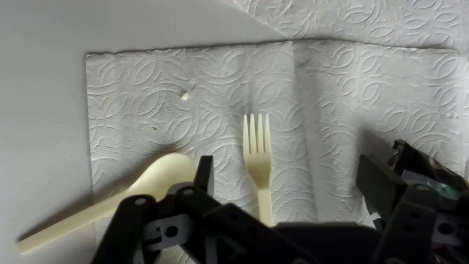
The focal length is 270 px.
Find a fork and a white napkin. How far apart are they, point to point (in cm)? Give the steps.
Fork: pixel (256, 147), depth ~ 22.7 cm
White napkin: pixel (350, 96), depth ~ 23.4 cm
Difference across the image ~ 9.4 cm
Depth difference = 23.4 - 22.7 = 0.7 cm
Total distance = sqrt(difference across the image**2 + depth difference**2) = sqrt(9.4**2 + 0.7**2) = 9.4 cm
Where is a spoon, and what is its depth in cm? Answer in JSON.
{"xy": [171, 169], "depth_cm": 21.3}
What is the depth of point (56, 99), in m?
0.22
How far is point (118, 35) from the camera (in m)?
0.23
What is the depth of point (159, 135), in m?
0.22
